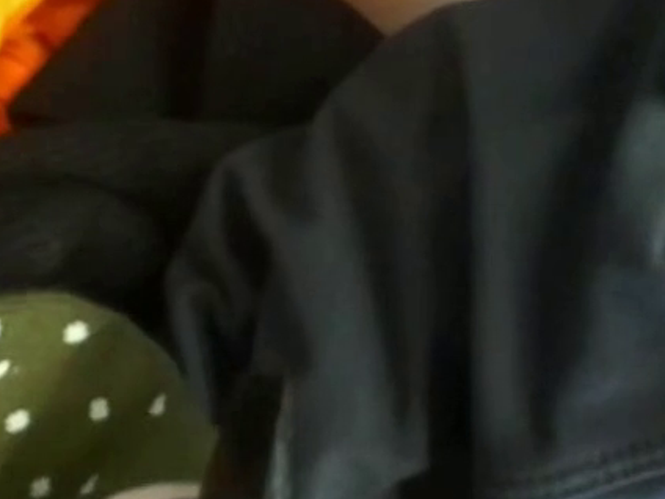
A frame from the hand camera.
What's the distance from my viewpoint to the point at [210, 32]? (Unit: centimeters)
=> It's roughly 20.0 cm from the lens.
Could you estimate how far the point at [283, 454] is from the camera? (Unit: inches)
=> The camera is 6.0 in from the point at [283, 454].
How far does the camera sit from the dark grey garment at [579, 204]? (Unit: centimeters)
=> The dark grey garment at [579, 204] sits about 14.5 cm away.
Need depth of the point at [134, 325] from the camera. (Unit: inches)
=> Depth: 7.1 in.
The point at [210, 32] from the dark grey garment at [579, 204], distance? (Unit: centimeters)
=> 8.3 cm
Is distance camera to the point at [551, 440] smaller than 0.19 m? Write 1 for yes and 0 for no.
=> 1
